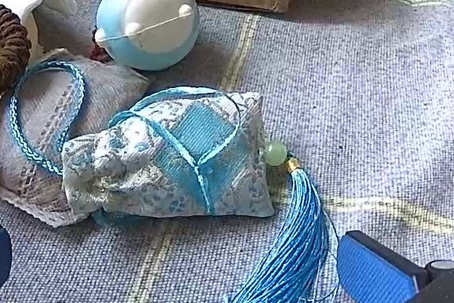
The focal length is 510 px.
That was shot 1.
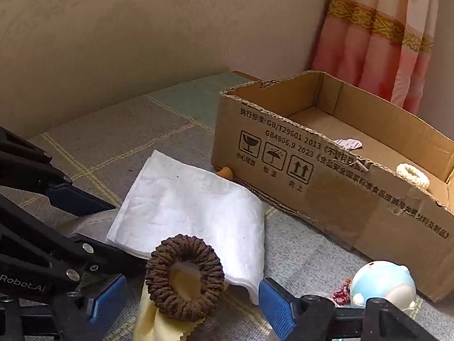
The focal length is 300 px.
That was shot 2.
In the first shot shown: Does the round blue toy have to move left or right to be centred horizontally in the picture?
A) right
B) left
A)

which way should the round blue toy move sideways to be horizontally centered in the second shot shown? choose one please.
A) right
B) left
B)

